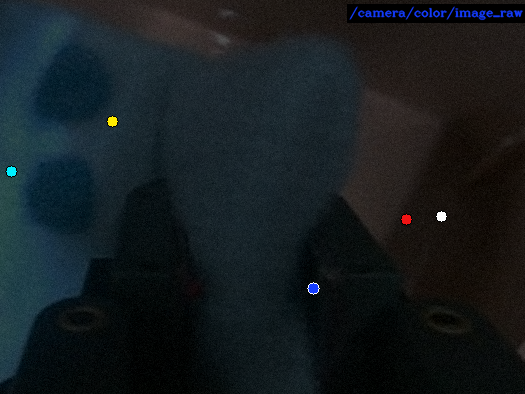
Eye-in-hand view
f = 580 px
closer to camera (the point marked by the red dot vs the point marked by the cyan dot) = the point marked by the cyan dot
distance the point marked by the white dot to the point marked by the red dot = 0.9 centimeters
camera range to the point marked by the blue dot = 8.1 centimeters
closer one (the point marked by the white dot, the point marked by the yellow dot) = the point marked by the yellow dot
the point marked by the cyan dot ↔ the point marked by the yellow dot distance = 1.8 centimeters
